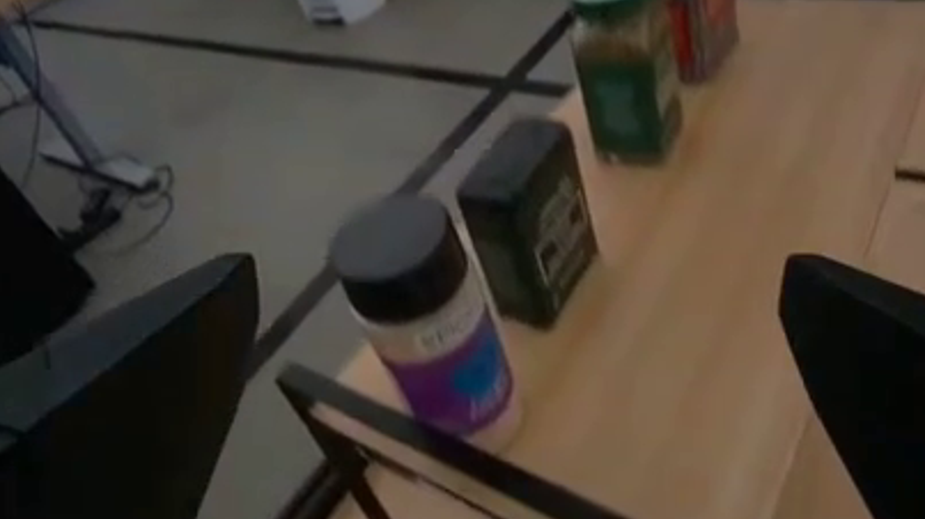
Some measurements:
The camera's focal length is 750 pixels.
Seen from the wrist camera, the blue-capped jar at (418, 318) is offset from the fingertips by 2.4cm to the left.
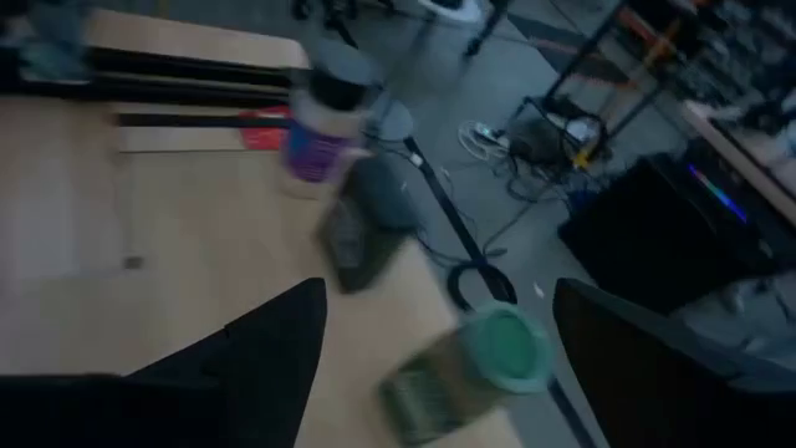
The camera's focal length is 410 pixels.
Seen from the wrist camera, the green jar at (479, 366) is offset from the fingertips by 2.3cm to the right.
